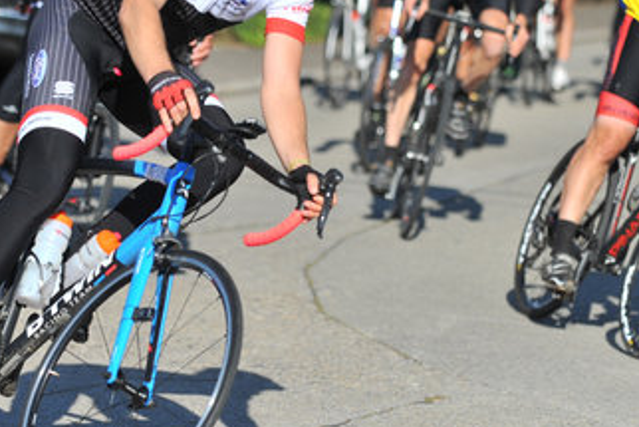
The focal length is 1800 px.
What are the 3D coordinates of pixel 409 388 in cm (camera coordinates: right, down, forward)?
(32, 63, 647)

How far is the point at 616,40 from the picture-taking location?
7.84 m

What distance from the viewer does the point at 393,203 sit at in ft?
33.0

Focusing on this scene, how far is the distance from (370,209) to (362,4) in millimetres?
4697

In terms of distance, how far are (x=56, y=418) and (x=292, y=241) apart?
13.4 ft

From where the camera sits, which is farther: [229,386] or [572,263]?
[572,263]

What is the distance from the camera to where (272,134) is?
514 centimetres

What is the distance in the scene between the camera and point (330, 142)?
1239 centimetres

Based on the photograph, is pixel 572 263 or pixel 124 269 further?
pixel 572 263

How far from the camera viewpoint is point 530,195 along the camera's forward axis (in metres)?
11.0

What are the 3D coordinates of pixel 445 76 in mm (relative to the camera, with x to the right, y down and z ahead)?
(656, -712, 9349)

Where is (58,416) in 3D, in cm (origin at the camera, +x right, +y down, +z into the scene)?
(-74, 57, 511)

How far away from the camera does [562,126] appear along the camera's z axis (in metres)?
14.3

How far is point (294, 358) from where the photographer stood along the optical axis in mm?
6768

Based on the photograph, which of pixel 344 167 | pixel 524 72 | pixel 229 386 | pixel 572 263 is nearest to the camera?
pixel 229 386

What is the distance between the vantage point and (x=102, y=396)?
5.47 m

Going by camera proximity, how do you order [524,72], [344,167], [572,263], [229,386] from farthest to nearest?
[524,72] > [344,167] > [572,263] > [229,386]

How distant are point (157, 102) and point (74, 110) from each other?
0.52 metres

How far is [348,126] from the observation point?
43.6ft

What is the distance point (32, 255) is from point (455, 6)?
5.44 m

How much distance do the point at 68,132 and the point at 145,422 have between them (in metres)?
0.96

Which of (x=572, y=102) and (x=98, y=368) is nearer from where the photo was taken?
(x=98, y=368)

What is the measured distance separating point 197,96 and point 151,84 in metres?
0.33
